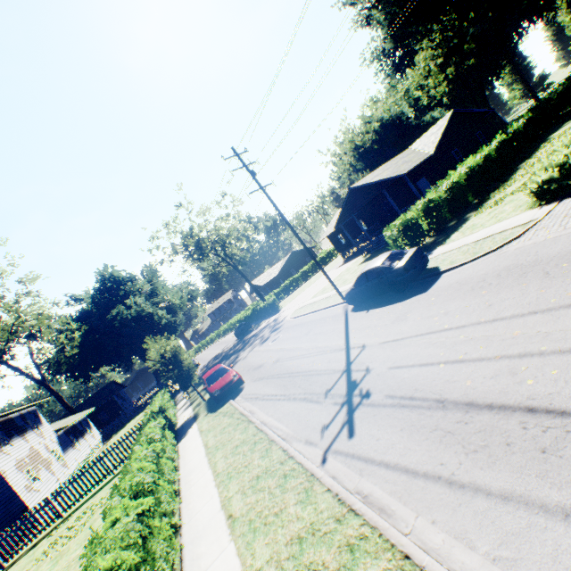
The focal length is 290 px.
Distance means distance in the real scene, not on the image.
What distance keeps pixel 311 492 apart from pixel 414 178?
29826 millimetres

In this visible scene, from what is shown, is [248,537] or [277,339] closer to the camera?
[248,537]

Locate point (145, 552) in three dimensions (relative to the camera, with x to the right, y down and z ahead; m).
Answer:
(-2.57, 4.92, 5.26)

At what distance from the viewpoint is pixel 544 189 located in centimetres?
1071

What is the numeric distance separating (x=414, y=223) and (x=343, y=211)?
1454cm

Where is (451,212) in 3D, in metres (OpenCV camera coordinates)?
(10.71, -4.70, 18.47)

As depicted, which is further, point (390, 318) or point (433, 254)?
point (433, 254)

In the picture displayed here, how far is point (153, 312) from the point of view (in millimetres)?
58938

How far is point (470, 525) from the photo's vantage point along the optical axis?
3490 millimetres

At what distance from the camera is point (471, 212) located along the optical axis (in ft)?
56.4

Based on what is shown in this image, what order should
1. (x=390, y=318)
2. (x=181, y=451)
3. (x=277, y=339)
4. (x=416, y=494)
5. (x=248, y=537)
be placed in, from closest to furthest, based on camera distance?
1. (x=416, y=494)
2. (x=248, y=537)
3. (x=390, y=318)
4. (x=181, y=451)
5. (x=277, y=339)

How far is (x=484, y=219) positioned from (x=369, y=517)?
1487 centimetres

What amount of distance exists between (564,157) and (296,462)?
14662mm

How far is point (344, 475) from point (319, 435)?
67.5 inches

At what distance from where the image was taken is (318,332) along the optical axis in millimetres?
15992

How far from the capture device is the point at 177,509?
8.44 metres

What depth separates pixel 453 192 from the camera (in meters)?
19.3

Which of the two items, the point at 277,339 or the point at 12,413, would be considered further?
the point at 12,413

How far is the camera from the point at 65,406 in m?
40.1

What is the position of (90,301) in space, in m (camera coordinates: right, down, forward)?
(-40.24, 3.22, 58.94)

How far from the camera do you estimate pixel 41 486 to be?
21.8 meters

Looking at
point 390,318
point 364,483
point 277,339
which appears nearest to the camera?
point 364,483

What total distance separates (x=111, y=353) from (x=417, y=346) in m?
57.2
